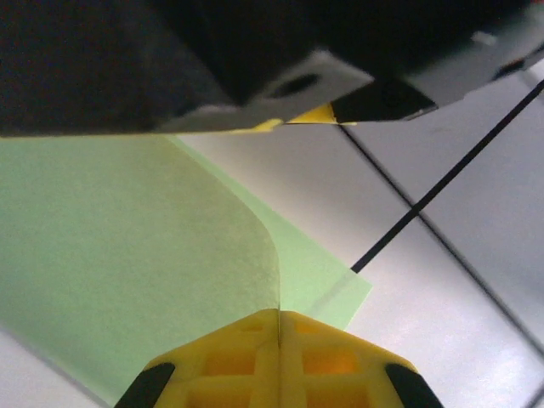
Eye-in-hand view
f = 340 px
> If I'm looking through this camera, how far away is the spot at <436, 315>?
0.152 meters.
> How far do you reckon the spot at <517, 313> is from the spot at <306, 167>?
0.121 meters.
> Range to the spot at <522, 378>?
0.153 meters.
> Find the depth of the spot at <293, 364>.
0.064 meters.
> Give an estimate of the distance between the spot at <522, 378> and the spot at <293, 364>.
0.150 meters.
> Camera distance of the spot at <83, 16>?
0.032 meters.
